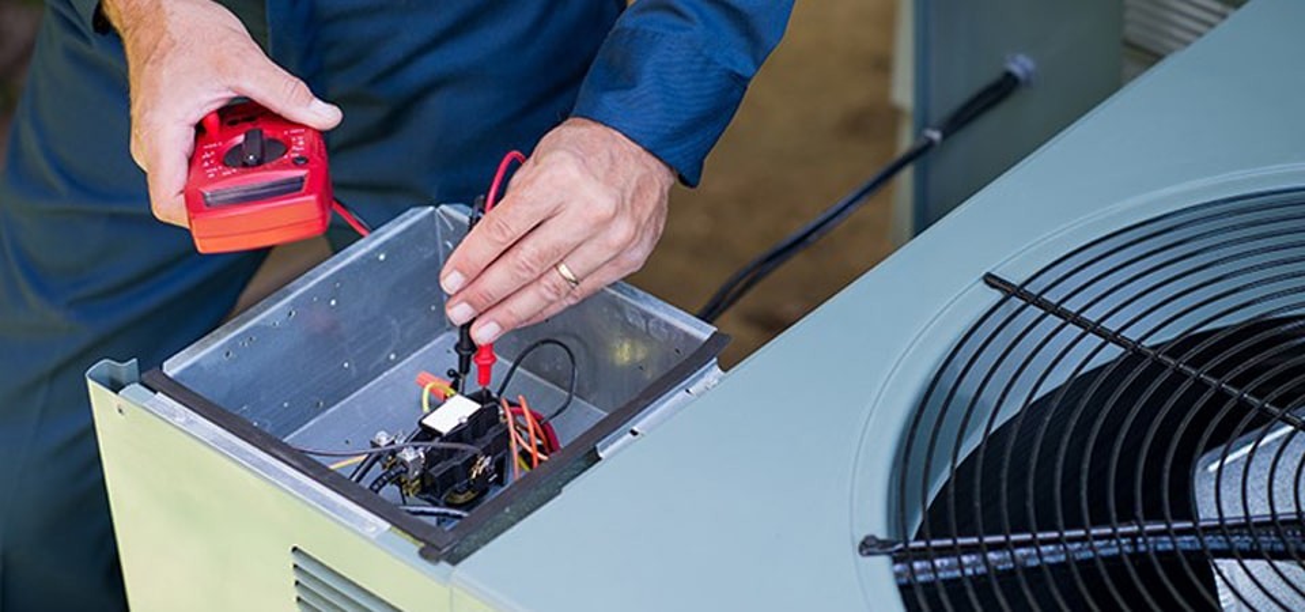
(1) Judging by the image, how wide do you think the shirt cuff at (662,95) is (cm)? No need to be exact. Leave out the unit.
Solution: 10
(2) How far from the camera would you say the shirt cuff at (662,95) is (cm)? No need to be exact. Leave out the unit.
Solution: 187
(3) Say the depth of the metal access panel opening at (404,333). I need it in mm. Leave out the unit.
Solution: 1865
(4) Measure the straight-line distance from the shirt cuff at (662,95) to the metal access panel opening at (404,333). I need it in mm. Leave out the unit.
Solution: 229
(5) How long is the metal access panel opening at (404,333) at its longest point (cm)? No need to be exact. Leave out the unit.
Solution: 36
